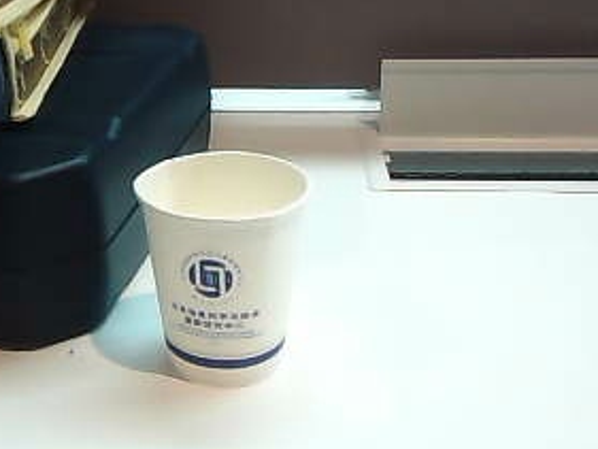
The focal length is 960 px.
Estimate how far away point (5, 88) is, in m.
0.452
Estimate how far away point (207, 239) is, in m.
0.380
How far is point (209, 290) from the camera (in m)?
0.394
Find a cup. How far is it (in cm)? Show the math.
Pixel: (213, 313)
Opposite edges: (221, 152), (221, 384)
Size in pixels = 384 - 152 = 232 px
Real size: about 10.3 cm
Distance from the camera = focal length * real size / size in pixels = 960 * 10.3 / 232 = 42.6 cm
